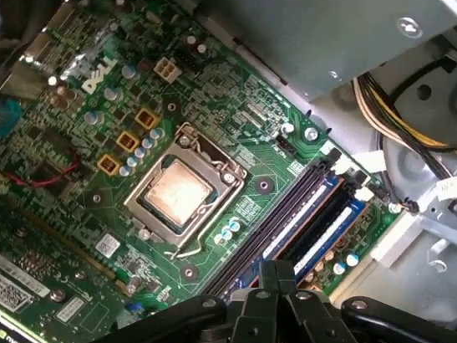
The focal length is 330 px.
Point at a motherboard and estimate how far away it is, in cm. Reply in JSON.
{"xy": [154, 171], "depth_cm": 20.3}
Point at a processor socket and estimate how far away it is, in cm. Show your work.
Position in the image: (195, 180)
Opposite edges: (154, 231), (218, 147)
Apparent size = √((218 − 154)² + (231 − 147)²) = 106 px
Actual size ≈ 6.6 cm
Distance = focal length × actual size / apparent size = 330 × 6.6 / 106 = 20.5 cm
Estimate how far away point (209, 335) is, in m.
0.101
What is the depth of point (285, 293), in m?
0.124
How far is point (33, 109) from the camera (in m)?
0.201
